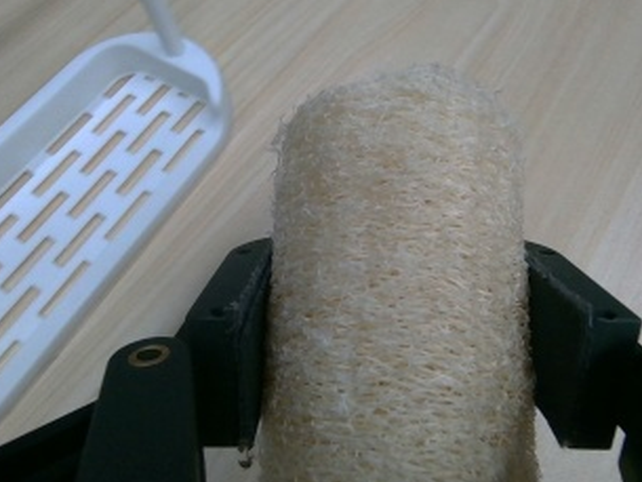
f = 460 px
Where along the depth axis is the spot at (266, 169), counting from the camera?
Answer:
175 millimeters.
Is it more than 100 millimeters from the camera to the spot at (26, 34)?
Answer:
Yes.
Find out if the spot at (78, 129) is farther than 400 millimeters from the camera
Answer:
No.
please estimate depth for the spot at (114, 312)
Answer:
156 millimeters.
The spot at (121, 306) or the spot at (514, 104), which one's closer?
Answer:
The spot at (121, 306).
Give the 3D distance separating the spot at (188, 129) and the spot at (121, 306).
Answer:
72 millimeters.
Estimate the camera's range to the spot at (188, 129).
Answer:
182 millimeters.
